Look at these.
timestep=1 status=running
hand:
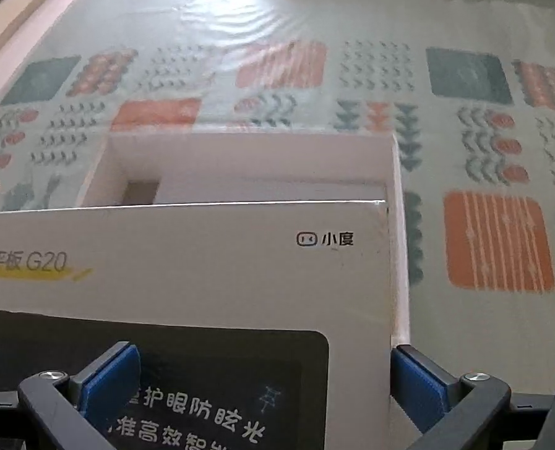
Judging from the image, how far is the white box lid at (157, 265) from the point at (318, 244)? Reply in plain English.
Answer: That's roughly 5.2 cm.
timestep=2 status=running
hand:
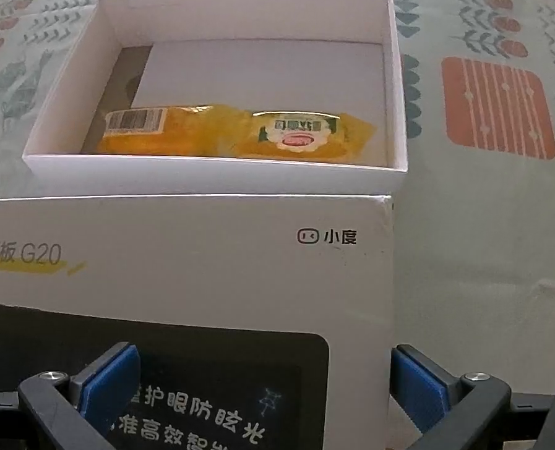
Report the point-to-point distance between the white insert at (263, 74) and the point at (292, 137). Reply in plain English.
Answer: 10.7 cm or so.
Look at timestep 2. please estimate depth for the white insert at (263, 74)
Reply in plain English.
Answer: Depth: 36.7 cm.
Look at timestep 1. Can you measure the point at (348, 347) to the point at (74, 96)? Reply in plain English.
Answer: 53.8 cm or so.
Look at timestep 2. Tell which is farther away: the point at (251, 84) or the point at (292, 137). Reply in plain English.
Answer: The point at (251, 84) is further away.
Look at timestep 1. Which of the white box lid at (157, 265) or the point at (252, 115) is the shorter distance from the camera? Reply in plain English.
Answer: The white box lid at (157, 265) is the nearer one.
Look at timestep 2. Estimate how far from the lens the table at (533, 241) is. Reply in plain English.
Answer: Roughly 29.8 cm.
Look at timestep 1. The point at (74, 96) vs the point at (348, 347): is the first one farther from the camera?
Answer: Yes.
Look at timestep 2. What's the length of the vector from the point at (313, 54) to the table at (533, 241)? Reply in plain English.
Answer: Straight line: 23.2 cm.
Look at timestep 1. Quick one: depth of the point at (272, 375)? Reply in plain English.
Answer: 12.7 cm, roughly.
